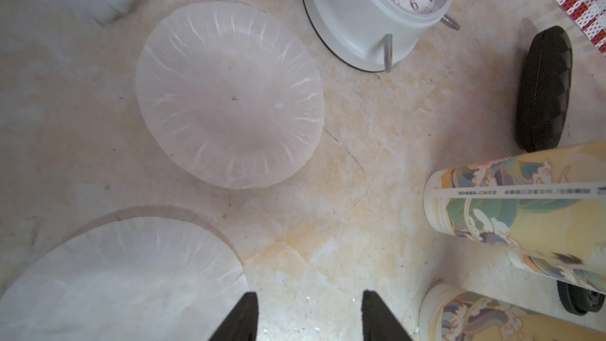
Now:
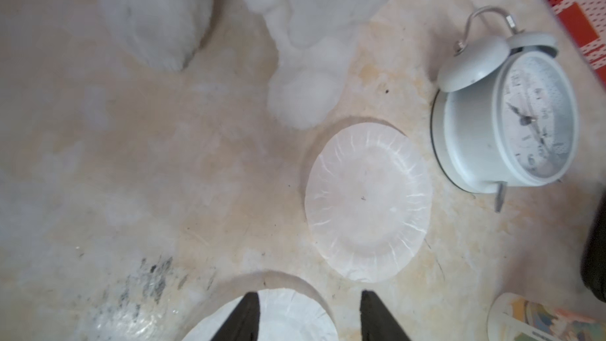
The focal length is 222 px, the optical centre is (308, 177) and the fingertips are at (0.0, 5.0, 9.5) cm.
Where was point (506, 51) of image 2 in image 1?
out of view
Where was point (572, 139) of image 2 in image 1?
out of view
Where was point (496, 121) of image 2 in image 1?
out of view
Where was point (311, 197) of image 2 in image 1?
[148, 103]
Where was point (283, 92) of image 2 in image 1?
out of view
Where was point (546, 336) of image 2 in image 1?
[470, 190]
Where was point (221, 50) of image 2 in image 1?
out of view
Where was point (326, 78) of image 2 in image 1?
out of view
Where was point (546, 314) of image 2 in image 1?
[469, 171]
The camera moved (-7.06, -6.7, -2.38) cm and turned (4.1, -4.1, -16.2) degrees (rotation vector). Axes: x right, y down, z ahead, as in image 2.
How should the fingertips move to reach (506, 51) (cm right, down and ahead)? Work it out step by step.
Same point in image 1: out of view, so can't triangulate
Estimated depth ≈ 16.1 cm
Right of the camera ≈ 14.3 cm
Down from the camera ≈ -8.6 cm
Offset = (right, down, depth) − fingertips = (14.3, -8.6, 16.1) − (0.0, 5.0, 9.5) = (14.3, -13.6, 6.6) cm
Between the fingers? no
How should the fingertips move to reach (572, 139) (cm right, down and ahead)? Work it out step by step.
Same point in image 1: out of view, so can't triangulate
Estimated depth ≈ 19.1 cm
Right of the camera ≈ 22.8 cm
Down from the camera ≈ -3.1 cm
Offset = (right, down, depth) − fingertips = (22.8, -3.1, 19.1) − (0.0, 5.0, 9.5) = (22.8, -8.1, 9.6) cm
Between the fingers? no
